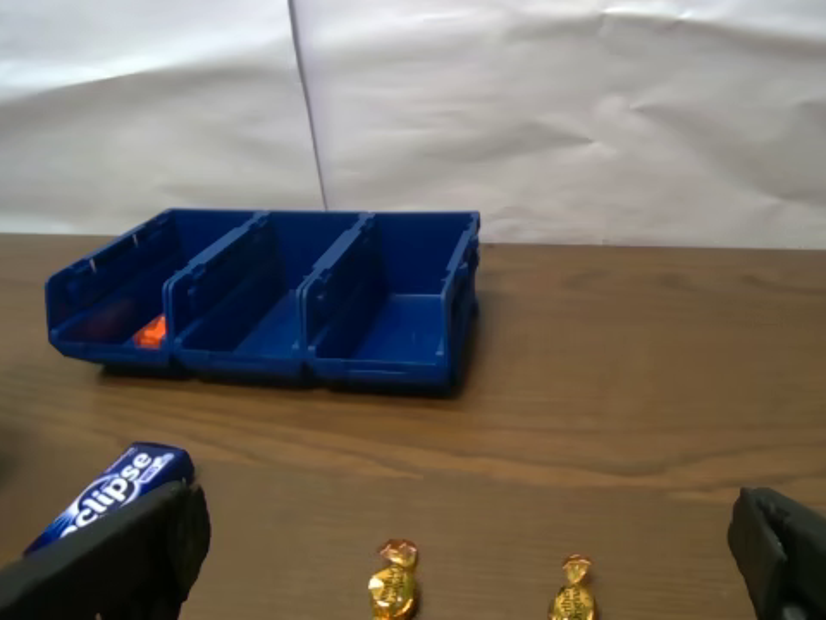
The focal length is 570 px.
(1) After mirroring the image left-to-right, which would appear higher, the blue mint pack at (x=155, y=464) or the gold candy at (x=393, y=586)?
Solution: The blue mint pack
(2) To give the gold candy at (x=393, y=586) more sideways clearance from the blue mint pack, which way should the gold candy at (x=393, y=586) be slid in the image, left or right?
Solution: Right
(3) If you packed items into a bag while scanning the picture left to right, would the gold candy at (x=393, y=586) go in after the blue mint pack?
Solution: Yes
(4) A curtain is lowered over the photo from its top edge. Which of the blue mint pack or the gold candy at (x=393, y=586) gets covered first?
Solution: The blue mint pack
